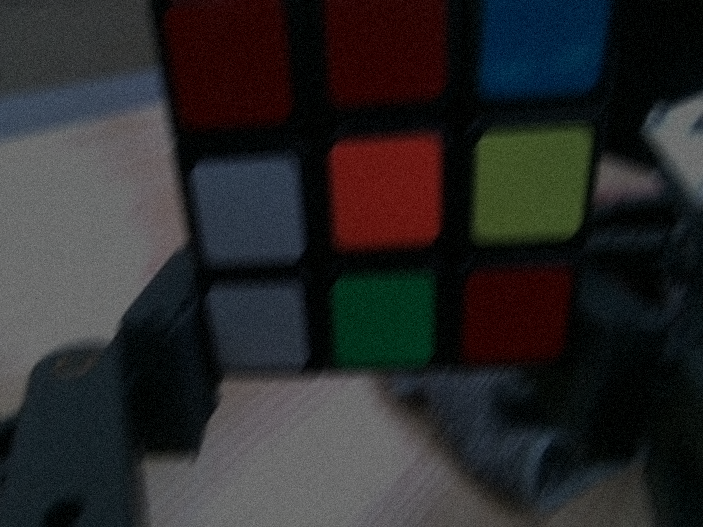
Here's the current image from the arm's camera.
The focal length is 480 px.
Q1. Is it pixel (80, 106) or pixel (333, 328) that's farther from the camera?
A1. pixel (80, 106)

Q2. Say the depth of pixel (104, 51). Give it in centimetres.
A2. 143 cm

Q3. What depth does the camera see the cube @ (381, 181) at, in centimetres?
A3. 7 cm

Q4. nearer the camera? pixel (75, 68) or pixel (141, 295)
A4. pixel (141, 295)

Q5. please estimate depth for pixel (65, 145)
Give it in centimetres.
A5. 41 cm

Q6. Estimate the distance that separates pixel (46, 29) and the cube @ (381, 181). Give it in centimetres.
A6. 162 cm

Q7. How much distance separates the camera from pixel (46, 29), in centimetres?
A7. 128 cm

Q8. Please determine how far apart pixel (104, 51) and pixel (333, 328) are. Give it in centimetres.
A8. 169 cm

